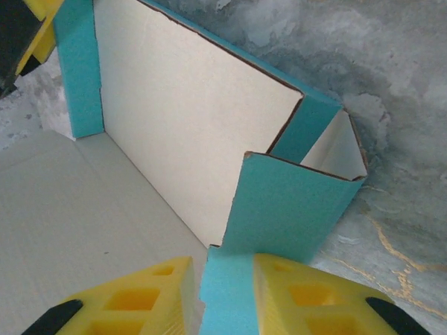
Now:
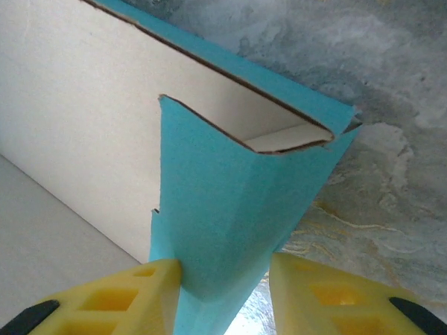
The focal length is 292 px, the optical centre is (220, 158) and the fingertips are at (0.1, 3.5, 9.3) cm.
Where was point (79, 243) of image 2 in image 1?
[156, 213]
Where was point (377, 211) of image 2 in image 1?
[368, 173]
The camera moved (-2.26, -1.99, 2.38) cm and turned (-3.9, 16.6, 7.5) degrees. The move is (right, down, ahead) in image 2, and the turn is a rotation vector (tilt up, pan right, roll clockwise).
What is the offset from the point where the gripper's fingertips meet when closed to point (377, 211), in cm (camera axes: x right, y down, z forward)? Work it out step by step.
Match in image 1: (368, 173)
Lens distortion: small
With the camera's turn undone = (368, 173) rotated by (3.9, -16.6, -7.5) degrees = (273, 140)
Disparity in x = 273 - 377 = -104 px
Pixels from centre = 273 - 220 = 53 px
Depth = (focal length · move right - pixels from centre · move ahead) / disparity = (292 · (-2.26) - 53 · 2.38) / (-104) = (-659.92 - 126.14) / (-104) = -786.06 / (-104) = 7.6 cm
Right of the camera = (x - centre x) · depth / focal length = (377 - 220) · 7.6 / 292 = 4.1 cm
Down from the camera = (y - centre y) · depth / focal length = (211 - 158) · 7.6 / 292 = 1.4 cm
From the fingertips = (right, down, depth) - fingertips = (4.1, 1.4, 7.6) - (0.1, 3.5, 9.3) = (4.0, -2.1, -1.7) cm
Would the fingertips close on that exact spot? no
